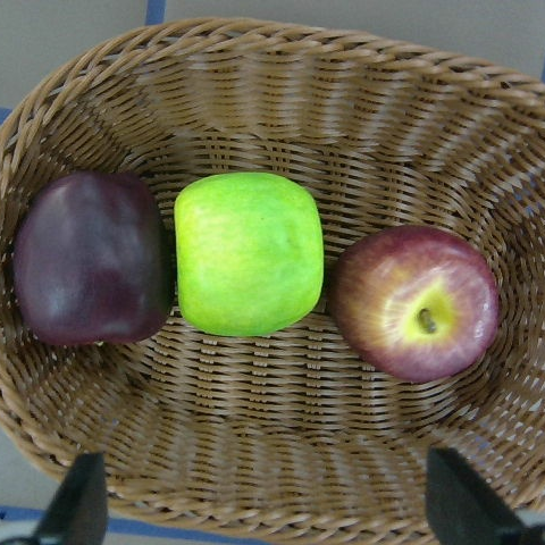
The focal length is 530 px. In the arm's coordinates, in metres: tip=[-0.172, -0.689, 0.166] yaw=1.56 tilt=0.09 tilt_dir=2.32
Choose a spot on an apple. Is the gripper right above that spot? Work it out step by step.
Apple: at (411, 292)
Spot straight below the gripper: (229, 358)
Error right in the picture: about 0.079 m
Error up in the picture: about 0.043 m
Picture right, in the arm's axes = (cos(yaw), sin(yaw)) = (cos(1.56), sin(1.56)) = (0.011, 1.000)
Picture up, in the arm's axes = (-sin(yaw), cos(yaw)) = (-1.000, 0.011)
Move = error right * picture right + error up * picture up = 0.079 * (0.011, 1.000) + 0.043 * (-1.000, 0.011) = (-0.042, 0.079) m
Goal = tip + move = (-0.172, -0.689) + (-0.042, 0.079) = (-0.214, -0.610) m
Length of the move = sqrt((-0.042)^2 + 0.079^2) = 0.089 m
Lined up (within 0.02 m)? 0.089 >= 0.02, so no
